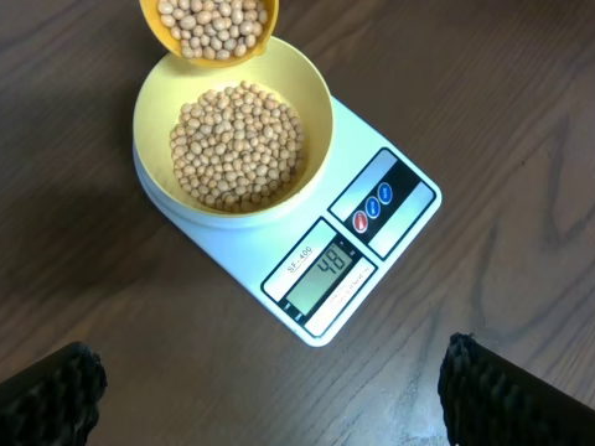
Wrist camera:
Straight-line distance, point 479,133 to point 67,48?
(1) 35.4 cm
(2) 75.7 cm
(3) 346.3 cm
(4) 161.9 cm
1
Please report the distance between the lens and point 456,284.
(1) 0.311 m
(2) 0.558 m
1
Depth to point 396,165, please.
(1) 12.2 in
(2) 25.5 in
1
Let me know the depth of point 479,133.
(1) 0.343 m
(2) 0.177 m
1
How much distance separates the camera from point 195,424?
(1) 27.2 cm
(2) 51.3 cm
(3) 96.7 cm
1
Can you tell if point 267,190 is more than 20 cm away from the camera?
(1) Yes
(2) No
1
